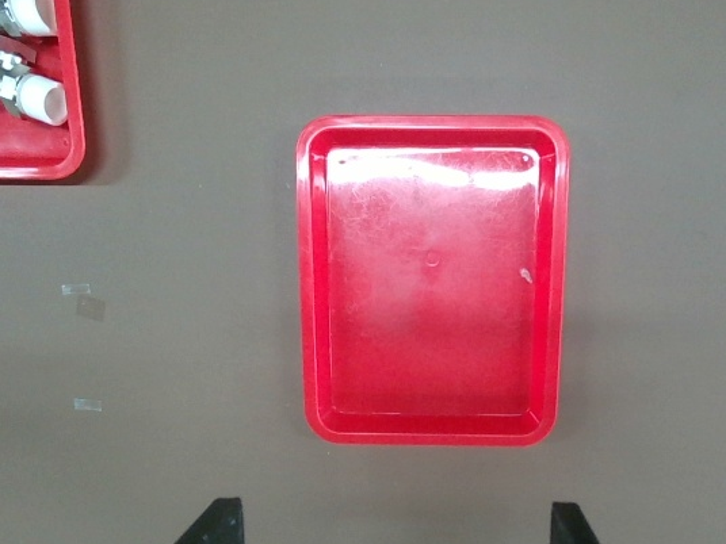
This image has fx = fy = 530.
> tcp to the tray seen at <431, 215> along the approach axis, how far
0.392 m
